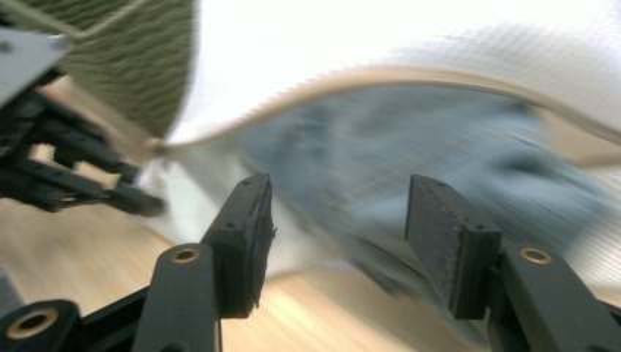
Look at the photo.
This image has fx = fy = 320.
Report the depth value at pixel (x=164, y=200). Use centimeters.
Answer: The camera sees pixel (x=164, y=200) at a depth of 25.1 cm.
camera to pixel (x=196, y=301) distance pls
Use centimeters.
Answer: Relative to the camera, pixel (x=196, y=301) sits at a depth of 5.5 cm.
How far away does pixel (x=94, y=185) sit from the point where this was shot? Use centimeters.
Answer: Pixel (x=94, y=185) is at a depth of 21.5 cm.
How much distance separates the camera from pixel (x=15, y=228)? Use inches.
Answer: Measured from the camera, pixel (x=15, y=228) is 11.8 in away.
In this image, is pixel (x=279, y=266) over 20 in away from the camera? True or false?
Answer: False
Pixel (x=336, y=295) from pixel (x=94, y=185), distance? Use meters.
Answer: Going straight from pixel (x=336, y=295) to pixel (x=94, y=185) covers 0.178 m.
